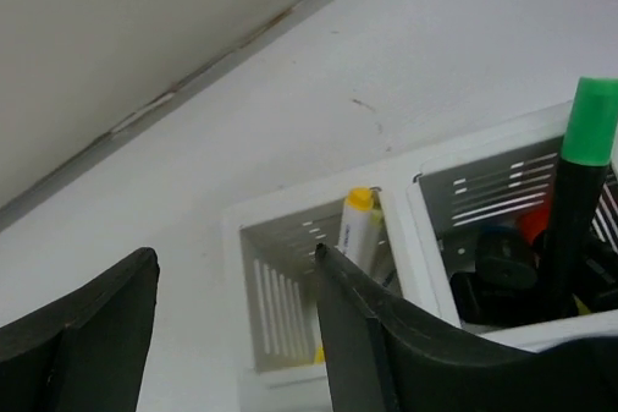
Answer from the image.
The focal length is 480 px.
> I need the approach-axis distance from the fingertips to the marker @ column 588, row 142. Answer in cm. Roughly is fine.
About 5 cm, forward only.
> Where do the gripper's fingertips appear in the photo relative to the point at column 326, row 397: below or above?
The gripper's fingertips appear above the point at column 326, row 397 in the photo.
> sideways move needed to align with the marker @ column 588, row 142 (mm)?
Close to 133 mm to the right.
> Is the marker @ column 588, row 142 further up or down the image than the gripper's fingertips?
The marker @ column 588, row 142 is further up in the image.
